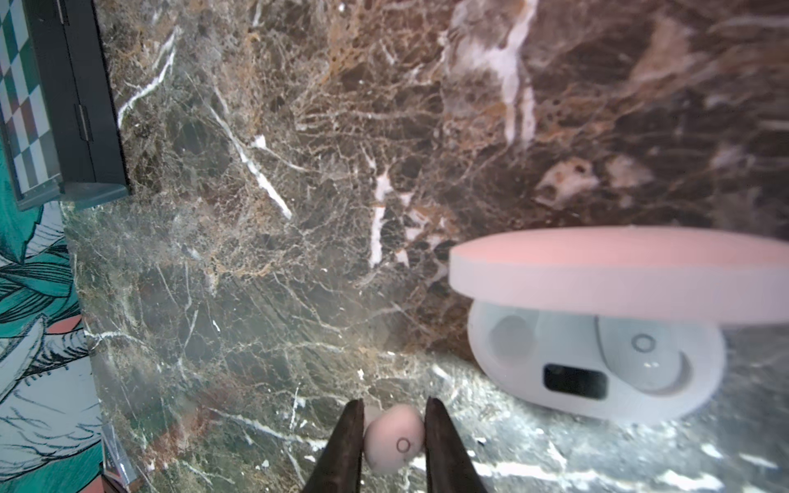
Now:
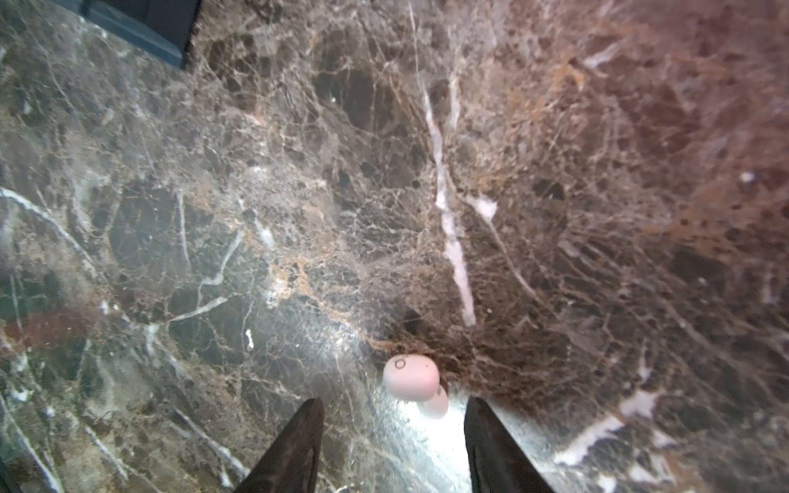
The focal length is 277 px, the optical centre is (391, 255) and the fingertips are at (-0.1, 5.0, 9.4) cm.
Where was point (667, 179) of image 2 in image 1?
[314, 44]
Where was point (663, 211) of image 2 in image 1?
[323, 62]
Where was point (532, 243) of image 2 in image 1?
[287, 140]
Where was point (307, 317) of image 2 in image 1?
[230, 286]
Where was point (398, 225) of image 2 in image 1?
[236, 190]
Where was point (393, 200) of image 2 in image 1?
[227, 178]
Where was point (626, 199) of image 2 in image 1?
[306, 74]
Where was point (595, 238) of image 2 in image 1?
[307, 109]
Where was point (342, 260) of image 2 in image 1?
[226, 235]
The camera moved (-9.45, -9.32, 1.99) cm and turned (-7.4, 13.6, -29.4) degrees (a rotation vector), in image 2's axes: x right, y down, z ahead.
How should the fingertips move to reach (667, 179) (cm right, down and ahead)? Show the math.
In image 1: (314, 44)
Lens distortion: small
With the camera's turn undone = (314, 44) rotated by (7.4, -13.6, 29.4) degrees = (376, -63)
Shift in x = 376 - 667 = -291 px
Pixels from centre = 376 - 391 = -15 px
Depth = (focal length * move right - pixels from centre * move ahead) / shift = (277 * (-9.45) - (-15) * 1.99) / (-291) = (-2617.65 - (-29.85)) / (-291) = -2587.8 / (-291) = 8.9 cm
Right of the camera = (x - centre x) * depth / focal length = (667 - 391) * 8.9 / 277 = 8.9 cm
Down from the camera = (y - centre y) * depth / focal length = (179 - 255) * 8.9 / 277 = -2.4 cm
From the fingertips = (right, down, depth) - fingertips = (8.9, -2.4, 8.9) - (-0.1, 5.0, 9.4) = (9.0, -7.4, -0.5) cm
Between the fingers? no
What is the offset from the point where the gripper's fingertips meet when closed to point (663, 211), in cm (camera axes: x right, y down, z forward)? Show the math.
In image 1: (323, 62)
Lens distortion: small
With the camera's turn undone = (323, 62) rotated by (7.4, -13.6, 29.4) degrees = (374, -35)
Shift in x = 374 - 663 = -289 px
Pixels from centre = 374 - 391 = -17 px
Depth = (focal length * move right - pixels from centre * move ahead) / shift = (277 * (-9.45) - (-17) * 1.99) / (-289) = (-2617.65 - (-33.83)) / (-289) = -2583.82 / (-289) = 8.9 cm
Right of the camera = (x - centre x) * depth / focal length = (663 - 391) * 8.9 / 277 = 8.7 cm
Down from the camera = (y - centre y) * depth / focal length = (211 - 255) * 8.9 / 277 = -1.4 cm
From the fingertips = (right, down, depth) - fingertips = (8.7, -1.4, 8.9) - (-0.1, 5.0, 9.4) = (8.8, -6.4, -0.5) cm
Between the fingers? no
